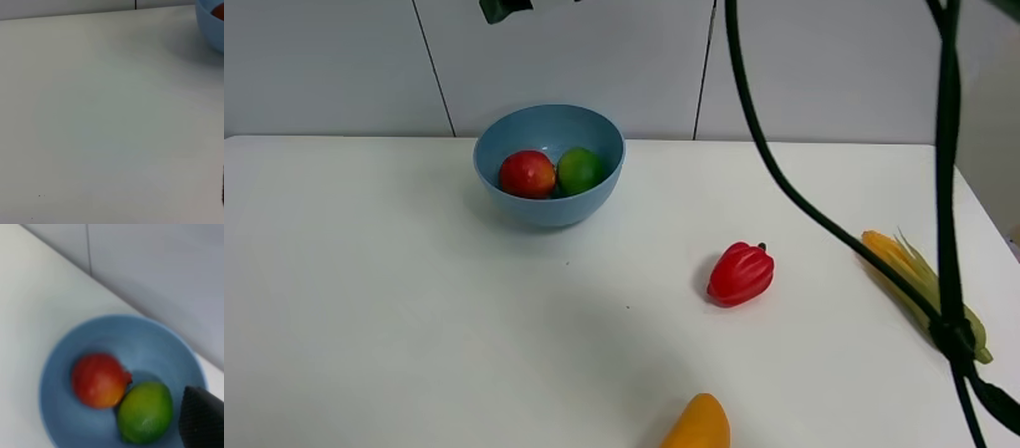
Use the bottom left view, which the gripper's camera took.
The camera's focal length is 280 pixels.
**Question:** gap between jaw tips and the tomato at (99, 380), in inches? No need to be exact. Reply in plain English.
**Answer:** Distance from the claw tips to the tomato at (99, 380) is estimated at 10 inches.

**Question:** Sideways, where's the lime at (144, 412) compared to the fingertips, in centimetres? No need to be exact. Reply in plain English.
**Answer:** Relative to the jaws, the side-to-side position of the lime at (144, 412) is 9 centimetres right.

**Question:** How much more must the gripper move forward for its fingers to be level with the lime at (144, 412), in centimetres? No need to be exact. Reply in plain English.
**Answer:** The approach depth from the fingertips to the lime at (144, 412) is about 19 centimetres.

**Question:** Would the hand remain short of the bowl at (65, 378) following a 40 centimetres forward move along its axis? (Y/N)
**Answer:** N

